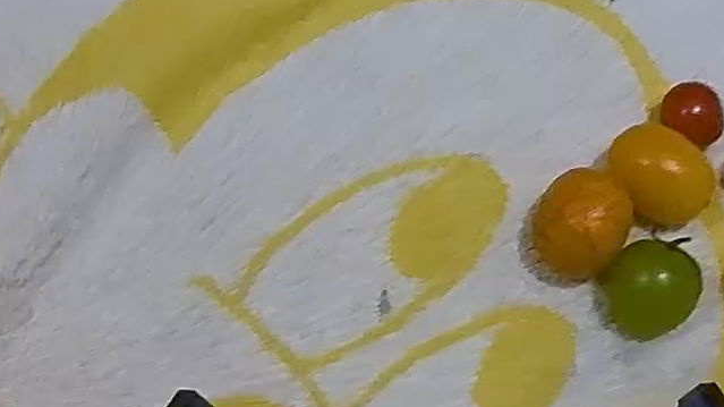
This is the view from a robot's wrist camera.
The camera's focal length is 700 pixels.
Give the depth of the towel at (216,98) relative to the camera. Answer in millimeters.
approximately 274 millimeters
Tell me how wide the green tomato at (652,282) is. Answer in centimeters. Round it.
approximately 4 centimeters
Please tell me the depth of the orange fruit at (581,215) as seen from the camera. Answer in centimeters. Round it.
approximately 23 centimeters
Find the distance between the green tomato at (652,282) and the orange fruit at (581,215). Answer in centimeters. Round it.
approximately 3 centimeters
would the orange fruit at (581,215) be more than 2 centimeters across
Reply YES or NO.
YES
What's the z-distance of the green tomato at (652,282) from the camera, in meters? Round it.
approximately 0.23 meters
